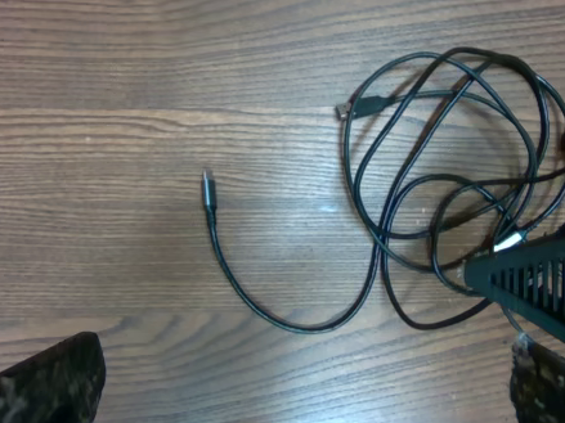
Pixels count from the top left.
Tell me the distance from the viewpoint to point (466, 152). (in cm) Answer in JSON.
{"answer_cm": 34}
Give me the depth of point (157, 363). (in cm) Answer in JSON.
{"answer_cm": 34}
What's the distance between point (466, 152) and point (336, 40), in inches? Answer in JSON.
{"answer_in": 6}
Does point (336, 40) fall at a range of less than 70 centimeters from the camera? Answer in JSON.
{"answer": true}
